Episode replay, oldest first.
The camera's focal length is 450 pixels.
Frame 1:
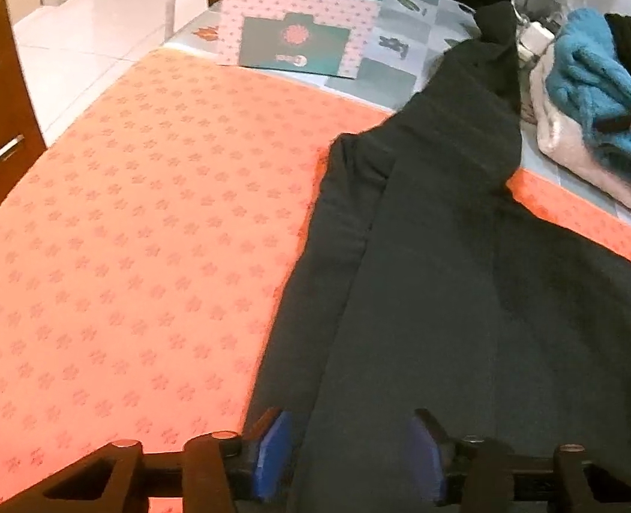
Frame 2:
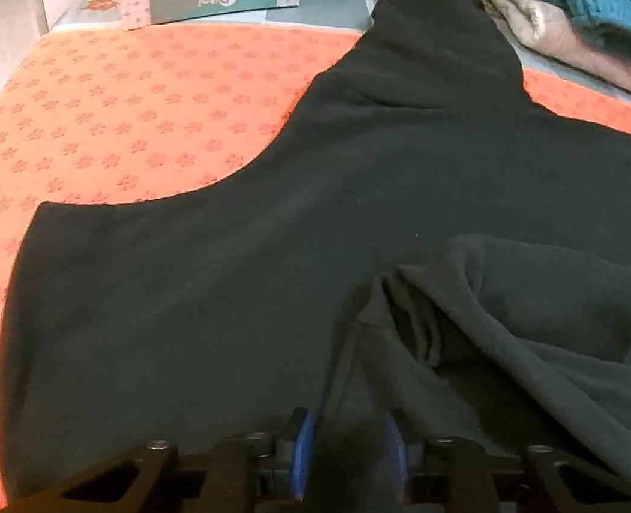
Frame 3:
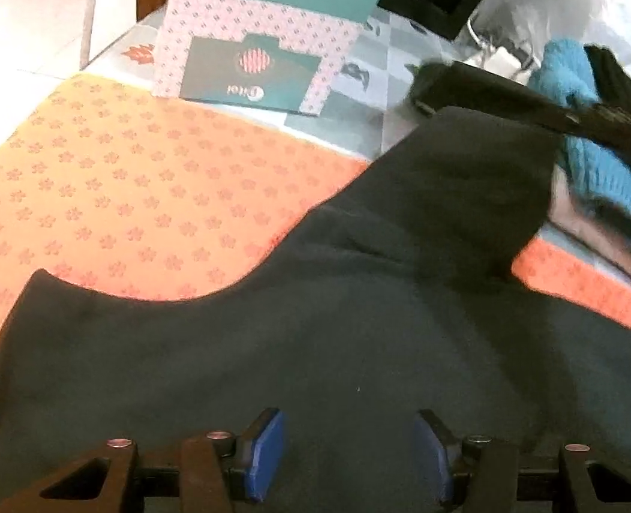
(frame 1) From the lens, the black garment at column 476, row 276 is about 34.8 centimeters away.
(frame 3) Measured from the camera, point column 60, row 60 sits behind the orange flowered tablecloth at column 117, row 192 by 126.2 centimeters.
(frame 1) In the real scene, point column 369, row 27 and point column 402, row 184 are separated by 19.1 centimeters, point to point.
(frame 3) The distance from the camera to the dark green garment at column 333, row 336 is 26.9 centimeters.
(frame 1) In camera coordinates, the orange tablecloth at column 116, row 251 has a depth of 30.3 centimeters.
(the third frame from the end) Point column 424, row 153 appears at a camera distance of 41.6 centimeters.
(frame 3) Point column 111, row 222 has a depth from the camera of 26.9 centimeters.
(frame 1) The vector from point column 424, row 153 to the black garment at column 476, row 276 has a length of 13.6 centimeters.
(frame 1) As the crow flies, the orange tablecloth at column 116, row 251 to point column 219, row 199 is 9.1 centimeters.
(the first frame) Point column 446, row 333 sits 31.2 centimeters from the camera.
